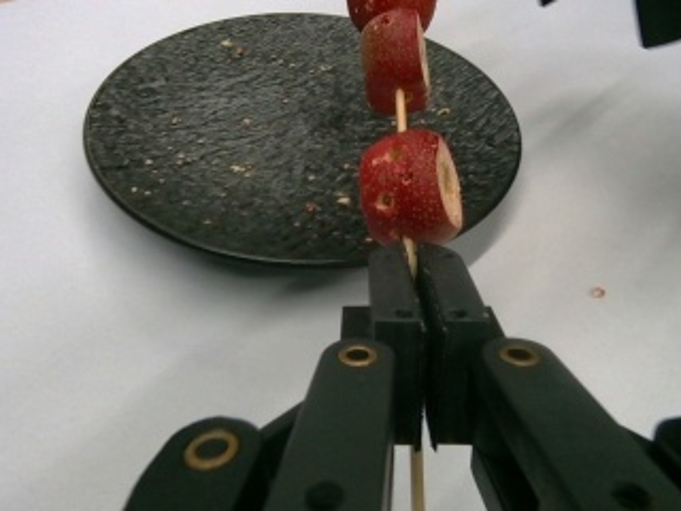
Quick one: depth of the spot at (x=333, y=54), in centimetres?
About 28.3 centimetres
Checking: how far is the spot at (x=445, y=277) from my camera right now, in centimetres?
About 8.9 centimetres
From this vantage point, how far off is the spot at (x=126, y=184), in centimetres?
About 19.0 centimetres
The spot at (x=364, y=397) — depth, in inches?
About 2.5 inches
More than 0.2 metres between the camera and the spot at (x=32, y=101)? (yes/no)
Yes
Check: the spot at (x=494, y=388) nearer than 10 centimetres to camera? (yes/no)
Yes
